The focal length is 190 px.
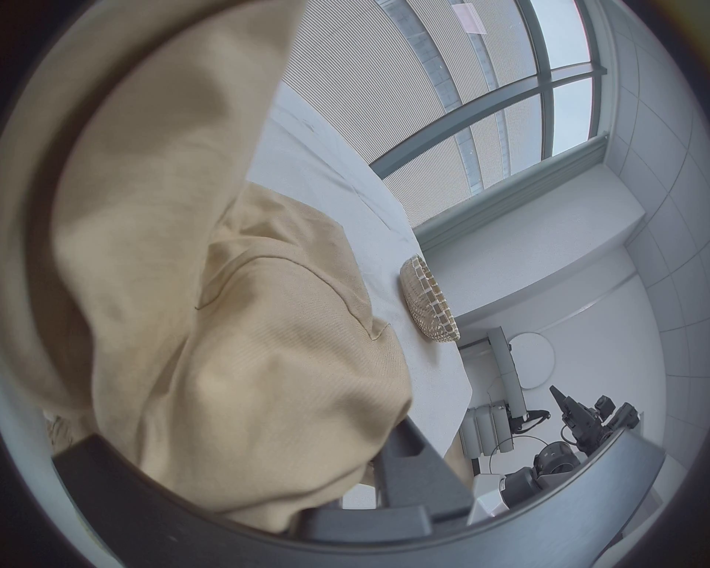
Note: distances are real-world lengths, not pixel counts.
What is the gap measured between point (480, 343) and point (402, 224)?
176.5cm

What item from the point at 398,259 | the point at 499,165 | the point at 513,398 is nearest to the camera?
the point at 398,259

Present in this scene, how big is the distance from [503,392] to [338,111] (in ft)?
9.68

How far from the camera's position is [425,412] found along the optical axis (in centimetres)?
34.0

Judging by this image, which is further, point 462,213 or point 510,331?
point 510,331

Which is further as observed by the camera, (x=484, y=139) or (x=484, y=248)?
(x=484, y=248)

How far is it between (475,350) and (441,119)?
7.392 feet

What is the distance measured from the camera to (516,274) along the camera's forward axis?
1449mm

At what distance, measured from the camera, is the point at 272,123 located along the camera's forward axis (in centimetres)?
33.0

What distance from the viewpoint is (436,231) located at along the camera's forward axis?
5.542ft

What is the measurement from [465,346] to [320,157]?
2.32 metres

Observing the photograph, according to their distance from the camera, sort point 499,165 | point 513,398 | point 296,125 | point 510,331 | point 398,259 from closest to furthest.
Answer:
point 296,125 < point 398,259 < point 499,165 < point 513,398 < point 510,331

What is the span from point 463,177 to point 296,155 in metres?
1.54

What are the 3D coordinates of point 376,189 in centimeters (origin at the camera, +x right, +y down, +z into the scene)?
(11.3, -46.9, 88.6)

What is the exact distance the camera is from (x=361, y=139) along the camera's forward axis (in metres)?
1.09

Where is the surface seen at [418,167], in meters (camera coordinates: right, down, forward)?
(0.472, -0.855, 1.228)

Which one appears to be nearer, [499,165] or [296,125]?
[296,125]

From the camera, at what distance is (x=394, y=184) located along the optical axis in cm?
134.1

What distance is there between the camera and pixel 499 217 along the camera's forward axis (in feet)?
5.27

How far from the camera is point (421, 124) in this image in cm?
103.8

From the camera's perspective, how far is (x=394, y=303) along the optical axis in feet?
1.40

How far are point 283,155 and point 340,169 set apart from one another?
286mm

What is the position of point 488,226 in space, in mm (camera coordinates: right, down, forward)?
(1372, -589, 1662)
